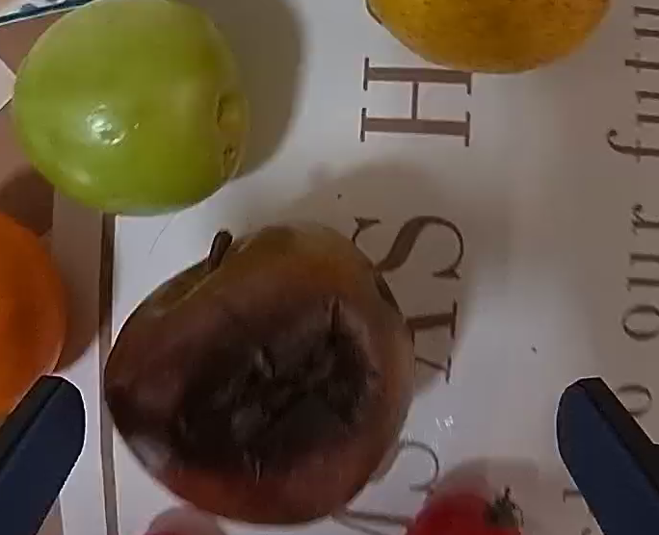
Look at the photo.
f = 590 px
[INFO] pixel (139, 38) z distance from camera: 0.113 m
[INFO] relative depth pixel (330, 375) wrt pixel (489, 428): -0.043 m
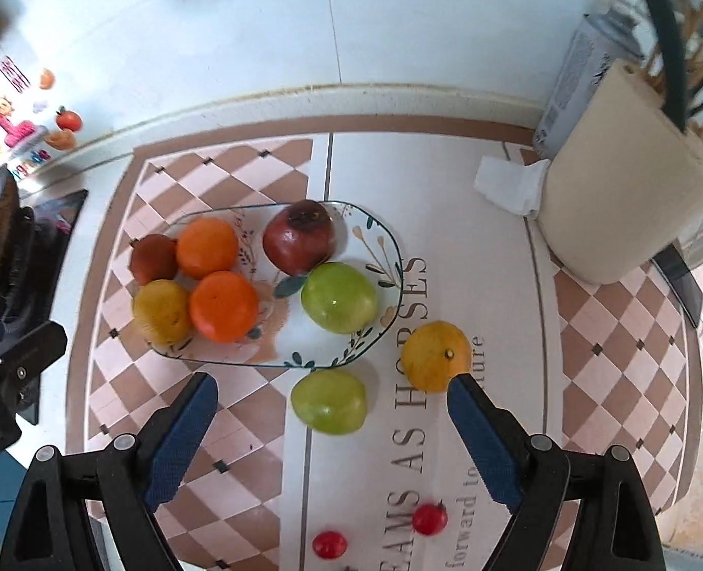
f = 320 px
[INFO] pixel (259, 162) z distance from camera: 0.359 m
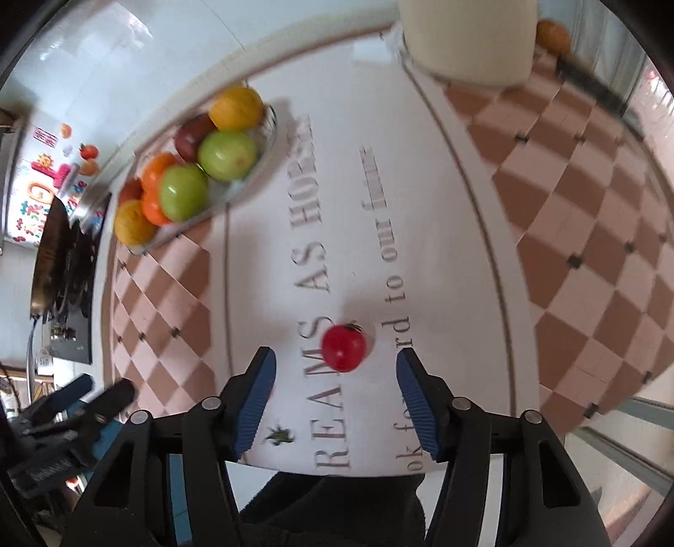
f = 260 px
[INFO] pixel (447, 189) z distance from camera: 0.179 m
